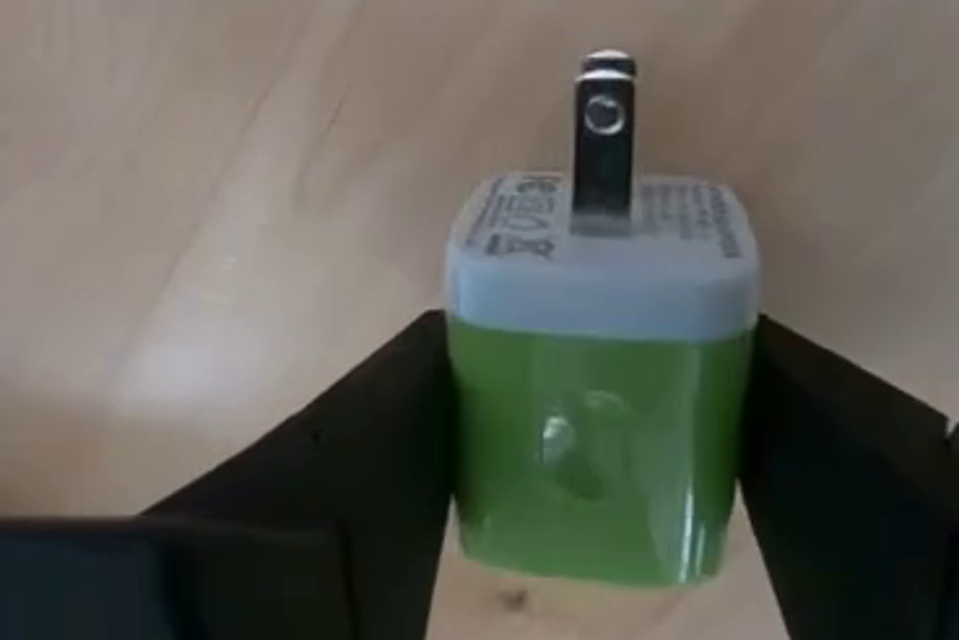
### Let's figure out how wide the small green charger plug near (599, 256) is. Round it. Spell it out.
three centimetres

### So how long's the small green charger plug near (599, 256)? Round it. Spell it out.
five centimetres

